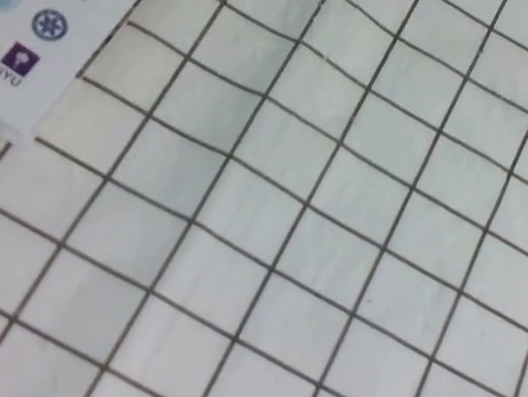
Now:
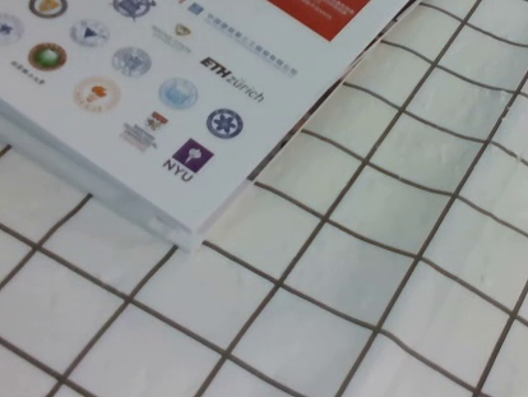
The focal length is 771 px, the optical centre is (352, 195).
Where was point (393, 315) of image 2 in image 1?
[206, 208]
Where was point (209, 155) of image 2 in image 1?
[36, 58]
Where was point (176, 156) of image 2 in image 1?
[4, 60]
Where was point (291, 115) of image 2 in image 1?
[116, 12]
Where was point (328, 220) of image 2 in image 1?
[152, 116]
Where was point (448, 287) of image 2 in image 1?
[254, 181]
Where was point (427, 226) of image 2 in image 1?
[240, 124]
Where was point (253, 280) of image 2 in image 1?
[83, 174]
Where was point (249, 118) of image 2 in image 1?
[73, 18]
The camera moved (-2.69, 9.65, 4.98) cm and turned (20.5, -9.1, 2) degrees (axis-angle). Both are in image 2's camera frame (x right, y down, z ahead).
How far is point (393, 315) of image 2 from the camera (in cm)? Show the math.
In image 1: (206, 208)
Lens distortion: small
Without the rotation = (206, 208) rotated by (-20.5, 9.1, -2) degrees = (331, 499)
Parallax in y = 499 - 315 = 184 px
Pixels from centre = 499 - 195 = 304 px
Depth = (focal length × move down - pixels from centre × move ahead) / parallax = (771 × 9.65 - 304 × 4.98) / 184 = (7440.15 - 1513.92) / 184 = 5926.23 / 184 = 32.2 cm
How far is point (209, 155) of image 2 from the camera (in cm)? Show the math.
In image 1: (36, 58)
Lens distortion: small
Without the rotation = (36, 58) rotated by (-20.5, 9.1, -2) degrees = (172, 346)
Parallax in y = 346 - 155 = 191 px
Pixels from centre = 346 - 195 = 151 px
Depth = (focal length × move down - pixels from centre × move ahead) / parallax = (771 × 9.65 - 151 × 4.98) / 191 = (7440.15 - 751.98) / 191 = 6688.17 / 191 = 35.0 cm
